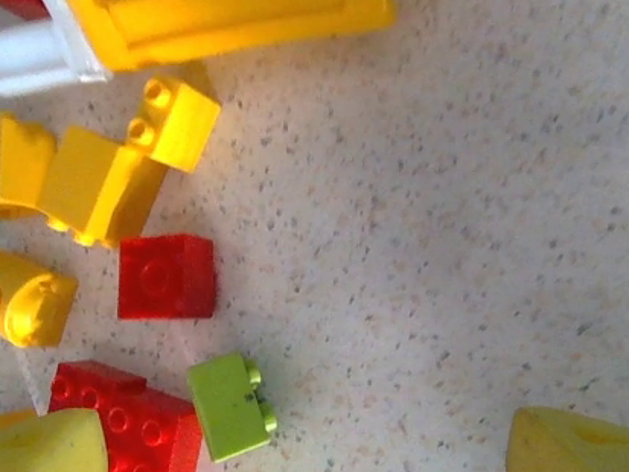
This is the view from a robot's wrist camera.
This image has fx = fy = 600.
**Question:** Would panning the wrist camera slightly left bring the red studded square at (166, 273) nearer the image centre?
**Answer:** yes

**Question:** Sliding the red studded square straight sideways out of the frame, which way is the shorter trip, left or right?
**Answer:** left

